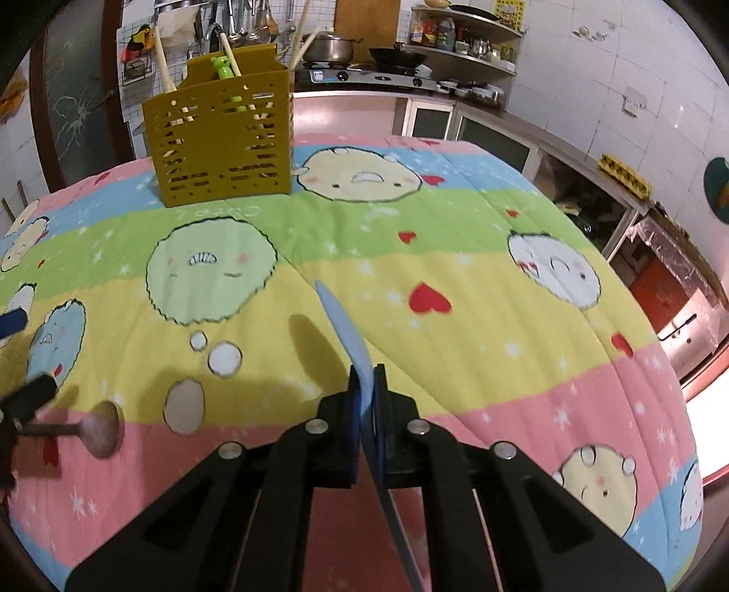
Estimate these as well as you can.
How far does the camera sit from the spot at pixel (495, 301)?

17.7 cm, roughly.

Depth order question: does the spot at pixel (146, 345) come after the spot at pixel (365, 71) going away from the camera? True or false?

false

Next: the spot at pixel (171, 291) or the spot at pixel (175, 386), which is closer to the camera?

Looks like the spot at pixel (175, 386).

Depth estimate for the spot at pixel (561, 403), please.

13.0 cm, roughly.

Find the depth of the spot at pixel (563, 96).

Its depth is about 102.5 cm.

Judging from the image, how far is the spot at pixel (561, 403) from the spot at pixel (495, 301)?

Approximately 8.3 cm.

